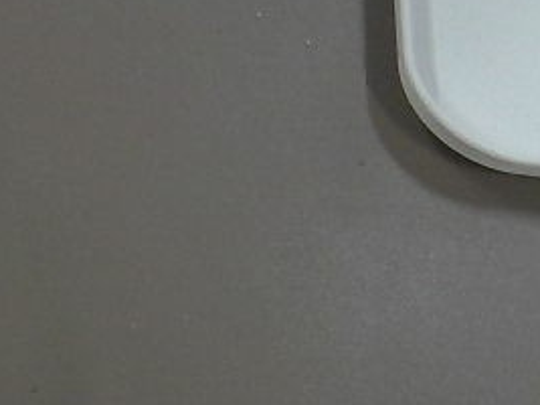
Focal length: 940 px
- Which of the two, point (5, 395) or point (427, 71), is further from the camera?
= point (427, 71)
